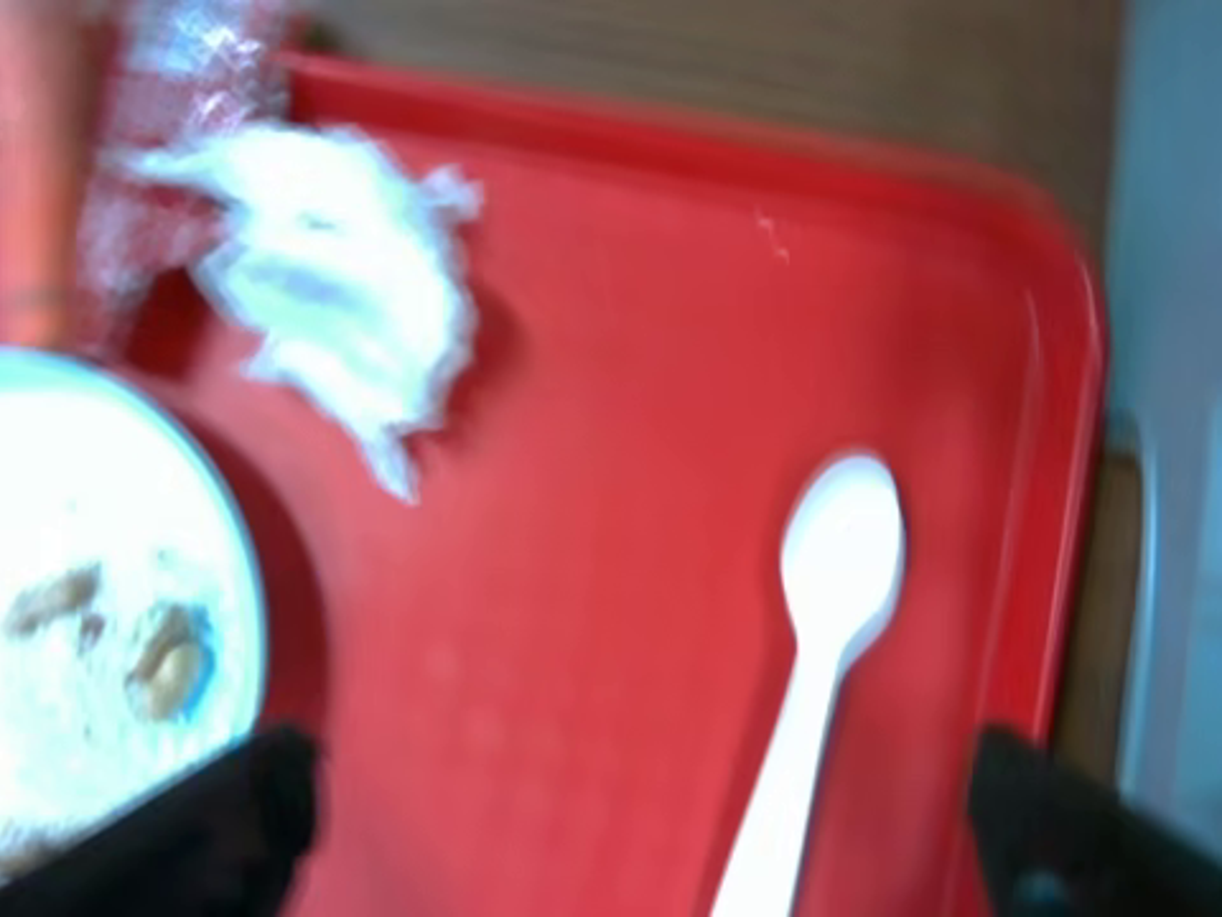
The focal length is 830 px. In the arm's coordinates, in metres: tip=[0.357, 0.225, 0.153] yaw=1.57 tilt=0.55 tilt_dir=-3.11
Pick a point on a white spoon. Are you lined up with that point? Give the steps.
White spoon: at (846, 538)
Where the gripper would land: (652, 629)
Offset right in the picture ≈ 0.057 m
Offset up in the picture ≈ 0.028 m
Picture right, in the arm's axes = (cos(yaw), sin(yaw)) = (cos(1.57), sin(1.57)) = (0.001, 1.000)
Picture up, in the arm's axes = (-sin(yaw), cos(yaw)) = (-1.000, 0.001)
Move = offset right * picture right + offset up * picture up = 0.057 * (0.001, 1.000) + 0.028 * (-1.000, 0.001) = (-0.028, 0.057) m
Target = tip + move = (0.357, 0.225) + (-0.028, 0.057) = (0.329, 0.282) m
Length of the move = sqrt((-0.028)^2 + 0.057^2) = 0.064 m
Lined up (within 0.02 m)? 0.064 >= 0.02, so no
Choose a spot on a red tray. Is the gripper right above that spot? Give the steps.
Red tray: at (775, 301)
Where the gripper would land: (652, 629)
Offset right in the picture ≈ 0.039 m
Offset up in the picture ≈ 0.104 m
Picture right, in the arm's axes = (cos(yaw), sin(yaw)) = (cos(1.57), sin(1.57)) = (0.001, 1.000)
Picture up, in the arm's axes = (-sin(yaw), cos(yaw)) = (-1.000, 0.001)
Move = offset right * picture right + offset up * picture up = 0.039 * (0.001, 1.000) + 0.104 * (-1.000, 0.001) = (-0.104, 0.039) m
Target = tip + move = (0.357, 0.225) + (-0.104, 0.039) = (0.253, 0.264) m
Length of the move = sqrt((-0.104)^2 + 0.039^2) = 0.111 m
Lined up (within 0.02 m)? 0.111 >= 0.02, so no
